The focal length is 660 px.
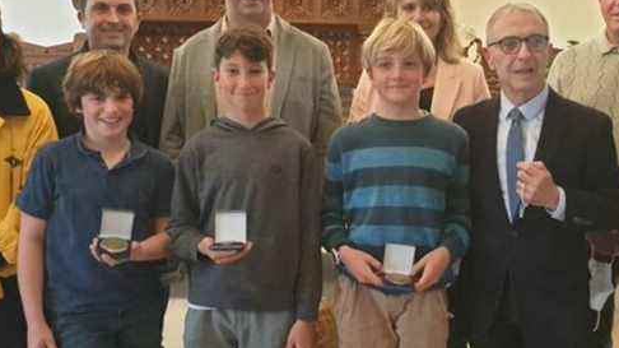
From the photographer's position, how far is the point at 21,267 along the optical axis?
1.68 m

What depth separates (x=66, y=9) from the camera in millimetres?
5594

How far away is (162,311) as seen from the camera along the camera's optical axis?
176 centimetres

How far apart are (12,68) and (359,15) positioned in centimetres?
239

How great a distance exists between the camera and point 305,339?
1.60m

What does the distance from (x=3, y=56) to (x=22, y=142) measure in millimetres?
246

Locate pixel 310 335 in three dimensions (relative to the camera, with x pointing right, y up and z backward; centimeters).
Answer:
(0, -39, -161)

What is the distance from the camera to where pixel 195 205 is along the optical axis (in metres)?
1.64

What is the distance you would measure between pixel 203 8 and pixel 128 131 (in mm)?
2230

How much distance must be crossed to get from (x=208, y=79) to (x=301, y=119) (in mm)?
315

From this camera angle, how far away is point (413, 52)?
1550 mm

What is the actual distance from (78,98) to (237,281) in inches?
24.1

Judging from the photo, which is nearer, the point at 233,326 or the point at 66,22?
the point at 233,326

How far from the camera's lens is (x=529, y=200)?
147 cm

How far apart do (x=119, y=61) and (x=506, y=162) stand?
1003 mm

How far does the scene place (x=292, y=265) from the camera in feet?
5.33

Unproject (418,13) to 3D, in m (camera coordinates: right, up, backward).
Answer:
(0.33, 0.49, -1.99)

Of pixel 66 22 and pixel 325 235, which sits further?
pixel 66 22

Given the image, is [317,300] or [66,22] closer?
[317,300]

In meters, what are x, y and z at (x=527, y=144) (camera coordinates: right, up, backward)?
(0.53, 0.07, -1.58)

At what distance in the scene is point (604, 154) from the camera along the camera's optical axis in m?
1.53
